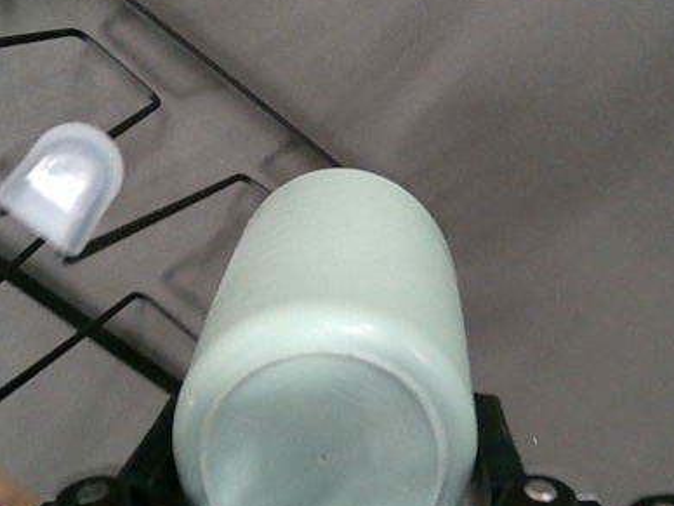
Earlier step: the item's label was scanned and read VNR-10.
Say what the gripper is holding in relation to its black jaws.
A cup-like object between the jaws

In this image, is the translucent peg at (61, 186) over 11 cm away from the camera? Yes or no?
Yes.

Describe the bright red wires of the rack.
The rack's wires are black, not red

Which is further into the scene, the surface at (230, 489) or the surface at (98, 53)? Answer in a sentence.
The surface at (98, 53) is further.

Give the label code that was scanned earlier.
VNR-10

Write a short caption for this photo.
Gripper holding a pale green cup near a wire rack

